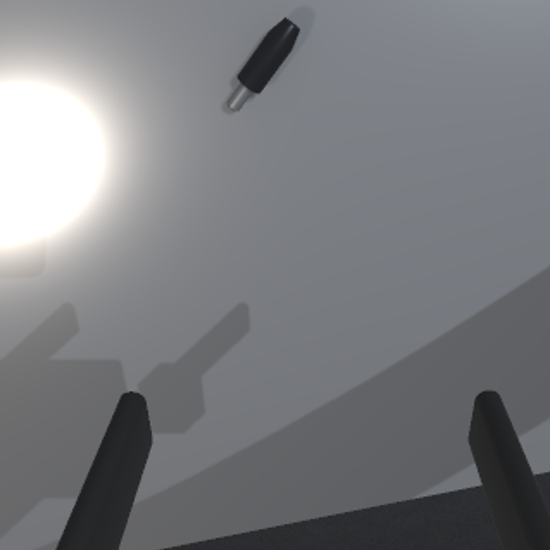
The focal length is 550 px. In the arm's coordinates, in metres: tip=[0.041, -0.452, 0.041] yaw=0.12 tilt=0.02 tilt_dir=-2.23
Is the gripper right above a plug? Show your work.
Plug: pixel (264, 62)
Spot straight below the gripper: (314, 173)
Gap right in the picture ≈ -0.017 m
Gap up in the picture ≈ 0.045 m
Picture right, in the arm's axes = (cos(yaw), sin(yaw)) = (cos(0.12), sin(0.12)) = (0.993, 0.120)
Picture up, in the arm's axes = (-sin(yaw), cos(yaw)) = (-0.120, 0.993)
Move = gap right × picture right + gap up × picture up = -0.017 × (0.993, 0.120) + 0.045 × (-0.120, 0.993) = (-0.022, 0.043) m
Target = tip + move = (0.041, -0.452) + (-0.022, 0.043) = (0.019, -0.409) m
Distance to move = √((-0.022)² + 0.043²) = 0.048 m
Lined up (within 0.02 m)? 0.048 ≥ 0.02, so no
